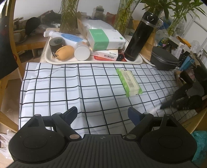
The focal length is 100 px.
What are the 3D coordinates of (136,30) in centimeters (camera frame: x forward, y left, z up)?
(32.0, -13.7, 22.4)

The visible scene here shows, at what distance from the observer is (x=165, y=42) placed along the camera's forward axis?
1.669ft

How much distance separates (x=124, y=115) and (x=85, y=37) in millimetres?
330

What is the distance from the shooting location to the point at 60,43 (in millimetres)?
300

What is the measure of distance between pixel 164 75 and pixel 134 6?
0.381 metres

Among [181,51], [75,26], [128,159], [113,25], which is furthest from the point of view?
[181,51]

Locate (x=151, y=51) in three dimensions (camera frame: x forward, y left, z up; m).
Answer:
(0.405, -0.240, 0.169)

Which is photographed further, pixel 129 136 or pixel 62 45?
pixel 62 45

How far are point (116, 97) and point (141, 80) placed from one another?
14.5 centimetres

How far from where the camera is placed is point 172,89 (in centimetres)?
38.6

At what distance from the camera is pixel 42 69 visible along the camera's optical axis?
0.267m

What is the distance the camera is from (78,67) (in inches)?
12.19

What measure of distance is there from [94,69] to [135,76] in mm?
165

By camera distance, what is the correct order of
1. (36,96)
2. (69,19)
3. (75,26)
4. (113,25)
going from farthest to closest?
(113,25)
(75,26)
(69,19)
(36,96)

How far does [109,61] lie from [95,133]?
25.6 centimetres

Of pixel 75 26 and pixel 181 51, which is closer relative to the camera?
pixel 75 26

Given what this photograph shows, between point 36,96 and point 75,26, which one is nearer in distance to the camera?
point 36,96

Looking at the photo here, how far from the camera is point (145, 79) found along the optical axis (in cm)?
37.1

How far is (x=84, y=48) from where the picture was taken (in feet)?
0.941

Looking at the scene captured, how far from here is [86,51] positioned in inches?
11.61

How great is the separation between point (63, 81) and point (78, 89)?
0.170ft

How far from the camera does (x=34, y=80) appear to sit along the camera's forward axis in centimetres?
23.6

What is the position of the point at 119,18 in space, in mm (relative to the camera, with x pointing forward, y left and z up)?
(370, -81, 324)
